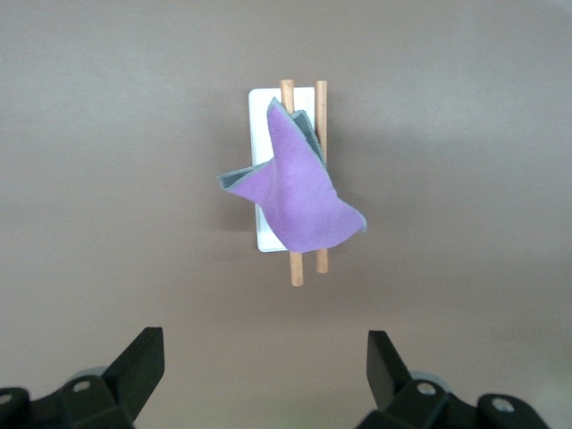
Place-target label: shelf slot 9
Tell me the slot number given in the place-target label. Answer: Slot 9
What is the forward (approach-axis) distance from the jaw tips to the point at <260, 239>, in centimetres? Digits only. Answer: 37.8
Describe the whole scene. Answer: A purple cloth with a teal-grey underside is draped over two wooden rods and a white, round-cornered rectangular object. They rest on a plain greyish-beige surface. Two black gripper fingers reach in from the bottom corners.
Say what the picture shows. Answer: The picture shows a purple cloth lying over two wooden sticks and a white rectangular object on a plain surface, with black gripper fingers at the lower edge.
